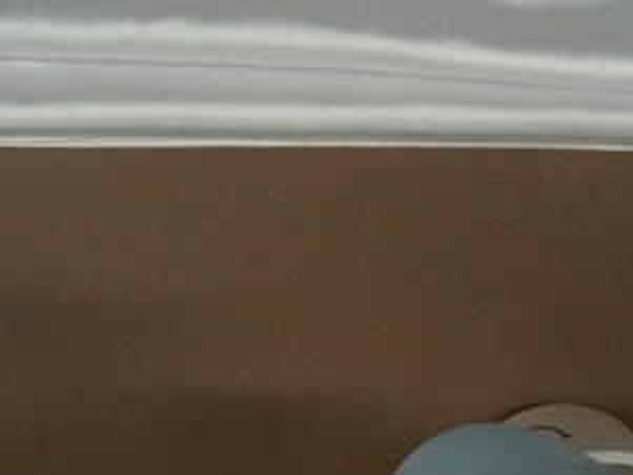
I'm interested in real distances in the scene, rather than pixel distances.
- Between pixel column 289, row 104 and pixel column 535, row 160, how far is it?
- Straight line: 4.0 inches.
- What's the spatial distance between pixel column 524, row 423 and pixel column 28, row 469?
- Estimated: 8.6 inches.
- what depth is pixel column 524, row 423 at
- About 12.8 inches from the camera.
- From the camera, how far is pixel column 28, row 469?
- The depth is 14.4 inches.
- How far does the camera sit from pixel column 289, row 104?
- 13.3 inches, roughly.
